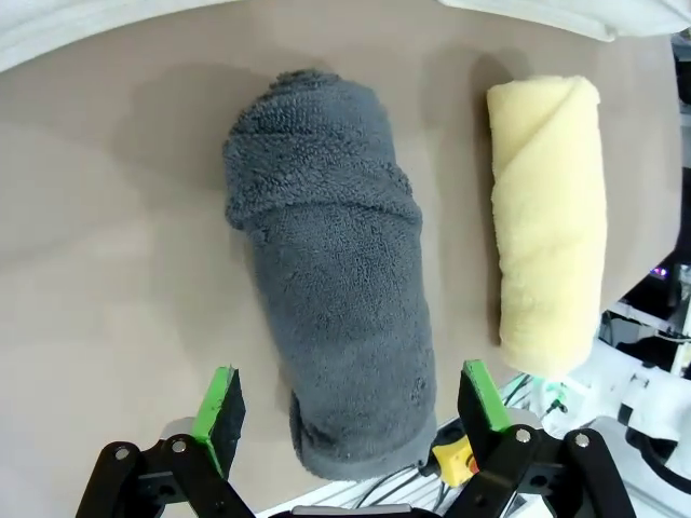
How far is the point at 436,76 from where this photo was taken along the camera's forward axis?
0.23 meters

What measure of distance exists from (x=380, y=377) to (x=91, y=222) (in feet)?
0.50

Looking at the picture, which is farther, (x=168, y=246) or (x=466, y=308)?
(x=466, y=308)

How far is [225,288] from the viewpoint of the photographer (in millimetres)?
196

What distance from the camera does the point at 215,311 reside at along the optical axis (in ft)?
0.64

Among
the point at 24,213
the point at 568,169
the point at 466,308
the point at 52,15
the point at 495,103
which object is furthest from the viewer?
the point at 466,308

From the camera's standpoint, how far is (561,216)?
0.22 metres

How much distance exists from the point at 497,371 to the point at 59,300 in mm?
329

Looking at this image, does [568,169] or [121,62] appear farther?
[568,169]

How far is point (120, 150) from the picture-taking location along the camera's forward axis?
0.515 ft

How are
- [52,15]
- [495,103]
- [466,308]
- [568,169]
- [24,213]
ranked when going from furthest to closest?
[466,308], [495,103], [568,169], [24,213], [52,15]

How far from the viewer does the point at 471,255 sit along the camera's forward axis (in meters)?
0.27

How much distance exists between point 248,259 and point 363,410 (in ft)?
0.31

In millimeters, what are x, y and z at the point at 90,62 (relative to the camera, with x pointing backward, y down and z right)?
(-139, -96, -120)

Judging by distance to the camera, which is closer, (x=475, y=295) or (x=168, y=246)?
(x=168, y=246)

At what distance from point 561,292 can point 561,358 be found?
0.176ft

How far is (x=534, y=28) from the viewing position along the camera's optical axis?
0.26 meters

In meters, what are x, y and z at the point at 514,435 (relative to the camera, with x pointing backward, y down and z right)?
(-0.093, 0.047, 0.046)

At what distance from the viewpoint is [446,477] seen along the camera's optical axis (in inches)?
19.62

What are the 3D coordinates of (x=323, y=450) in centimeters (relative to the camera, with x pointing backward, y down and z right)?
(-18.3, 9.4, -1.1)

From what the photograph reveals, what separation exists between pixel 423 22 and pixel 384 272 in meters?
0.17

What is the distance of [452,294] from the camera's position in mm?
271

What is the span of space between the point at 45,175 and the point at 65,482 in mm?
182
